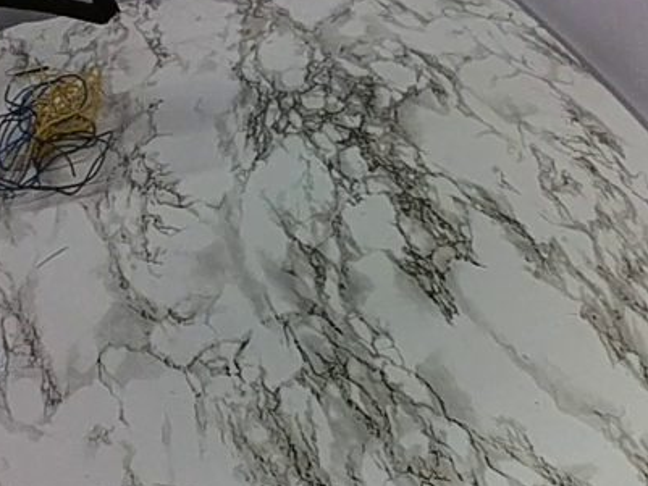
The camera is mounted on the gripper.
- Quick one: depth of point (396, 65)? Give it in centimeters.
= 55.9
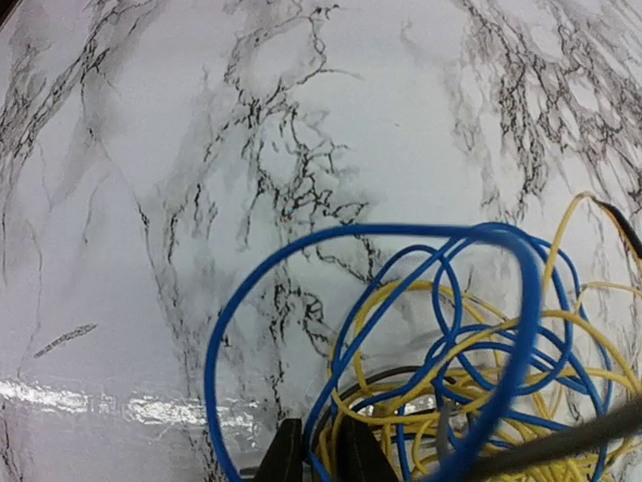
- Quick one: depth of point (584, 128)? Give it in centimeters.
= 15.6
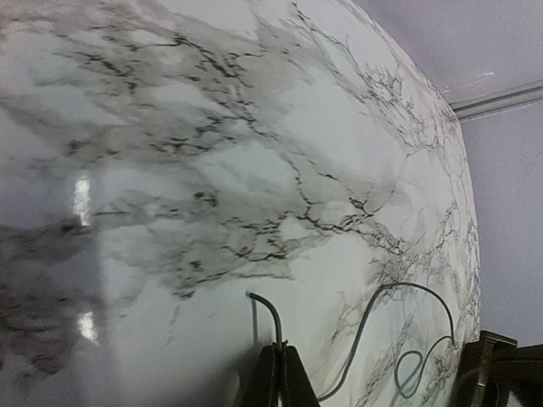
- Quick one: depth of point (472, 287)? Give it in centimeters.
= 35.8
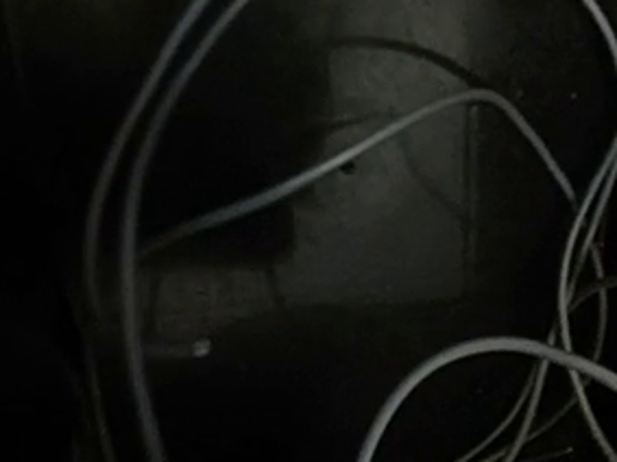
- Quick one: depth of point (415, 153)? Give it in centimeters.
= 11.9
